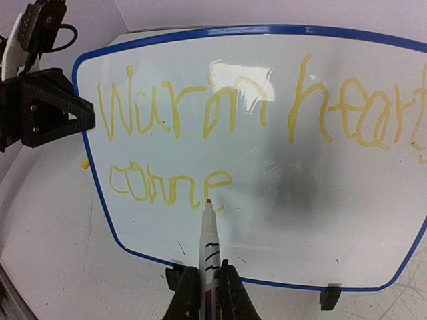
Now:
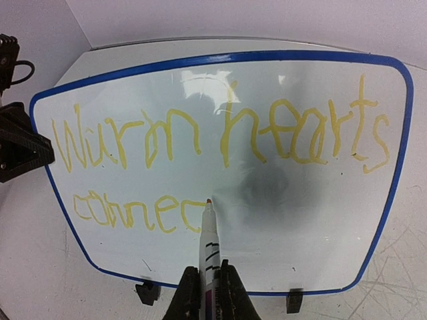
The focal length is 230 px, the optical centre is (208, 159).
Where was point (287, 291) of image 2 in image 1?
[326, 285]
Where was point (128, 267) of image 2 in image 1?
[160, 249]
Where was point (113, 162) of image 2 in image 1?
[164, 130]
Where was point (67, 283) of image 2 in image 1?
[87, 262]
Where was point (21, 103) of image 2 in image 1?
[60, 69]
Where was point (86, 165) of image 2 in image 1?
[132, 133]
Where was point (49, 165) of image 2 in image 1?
[88, 132]
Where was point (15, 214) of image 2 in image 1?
[38, 187]
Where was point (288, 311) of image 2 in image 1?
[322, 308]
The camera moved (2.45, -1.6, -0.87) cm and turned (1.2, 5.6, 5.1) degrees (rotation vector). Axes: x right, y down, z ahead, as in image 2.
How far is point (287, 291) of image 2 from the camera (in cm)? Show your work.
In image 1: (326, 285)
Lens distortion: too large to triangulate
Depth ≈ 18.8 cm
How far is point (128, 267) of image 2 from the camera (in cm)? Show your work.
In image 1: (160, 249)
Lens distortion: too large to triangulate
Depth ≈ 21.9 cm
